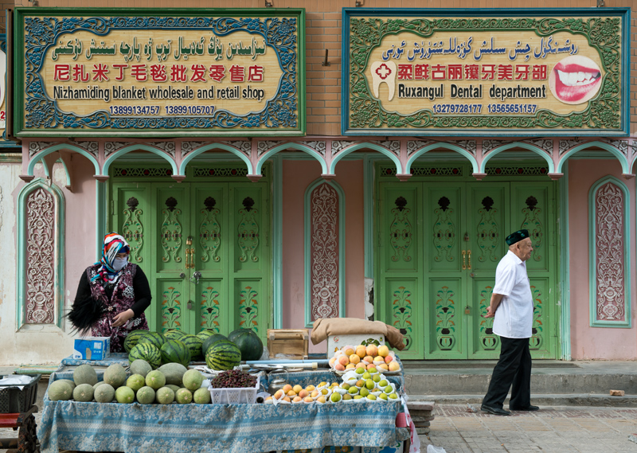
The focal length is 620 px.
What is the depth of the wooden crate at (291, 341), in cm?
539.1
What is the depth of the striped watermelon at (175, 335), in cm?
519.9
